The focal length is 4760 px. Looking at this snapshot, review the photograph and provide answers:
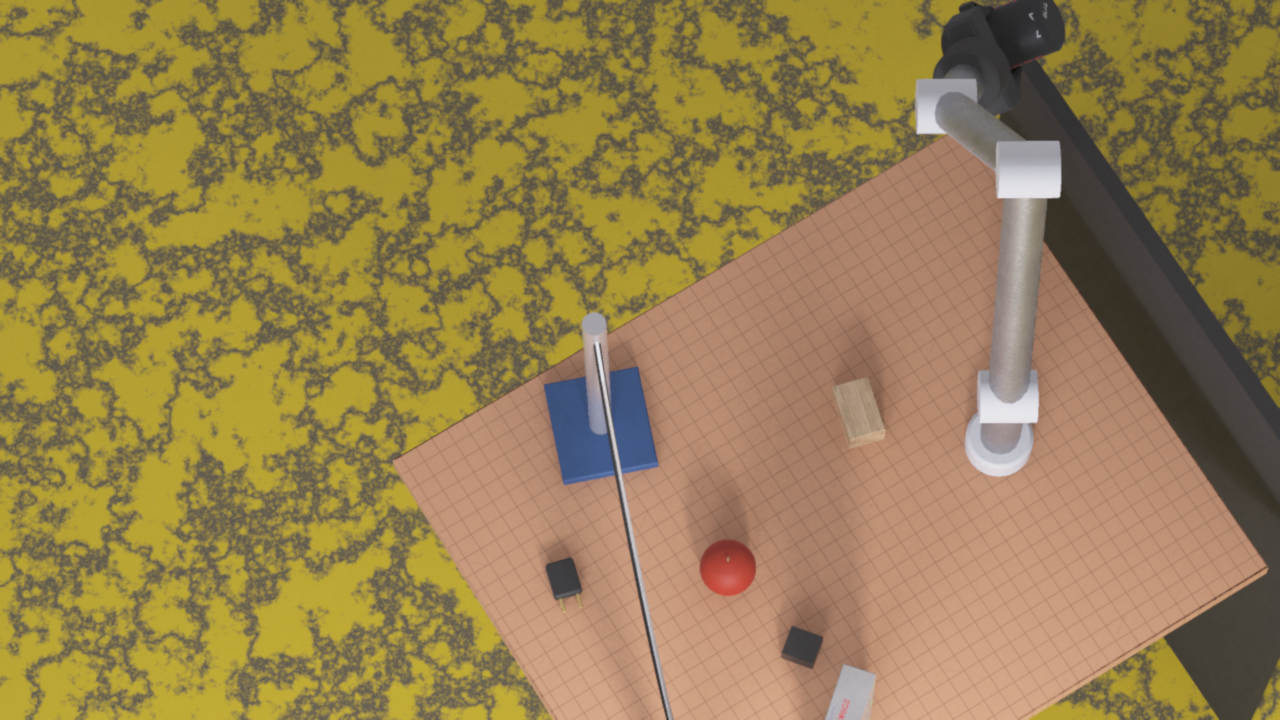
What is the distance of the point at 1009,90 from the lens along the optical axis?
5.059 meters

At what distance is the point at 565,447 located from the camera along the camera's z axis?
17.171 ft

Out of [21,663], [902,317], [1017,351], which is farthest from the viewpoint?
[21,663]

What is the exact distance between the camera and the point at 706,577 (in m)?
5.158

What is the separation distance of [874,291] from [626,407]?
30.9 cm

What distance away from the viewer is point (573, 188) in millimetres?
6296

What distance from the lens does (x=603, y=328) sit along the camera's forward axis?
491.6 cm

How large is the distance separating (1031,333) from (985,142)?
0.844 feet

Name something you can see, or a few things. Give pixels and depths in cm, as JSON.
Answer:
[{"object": "block", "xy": [802, 647], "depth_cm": 515.1}]

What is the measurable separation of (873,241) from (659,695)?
22.58 inches

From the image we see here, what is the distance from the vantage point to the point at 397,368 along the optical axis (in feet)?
20.408

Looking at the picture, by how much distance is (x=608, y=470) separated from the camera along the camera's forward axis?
17.142 feet

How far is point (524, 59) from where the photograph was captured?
20.847ft

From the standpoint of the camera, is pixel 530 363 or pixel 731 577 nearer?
pixel 731 577

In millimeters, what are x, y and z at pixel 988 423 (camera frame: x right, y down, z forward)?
(375, 68, 5128)

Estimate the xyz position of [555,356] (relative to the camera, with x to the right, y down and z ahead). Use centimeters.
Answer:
(-11.0, -0.5, 622.3)

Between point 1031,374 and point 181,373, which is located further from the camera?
point 181,373

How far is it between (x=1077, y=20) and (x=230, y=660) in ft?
4.639
